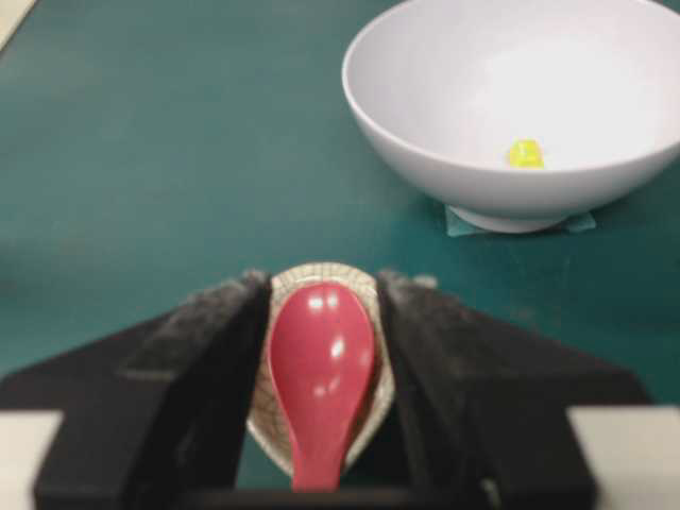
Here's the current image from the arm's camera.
The distance from the camera to the speckled dish seen at (268, 415) is 9.0 in.
The extra depth of the spot at (201, 254) over the spot at (81, 439) is 9.5 in.
In this image, the depth of the spot at (137, 157) is roughly 14.9 in.
Of the spot at (503, 150) and the spot at (354, 434), the camera is closer to the spot at (354, 434).
The Euclidean distance from the spot at (354, 434) to the spot at (653, 105) measures 7.7 in.
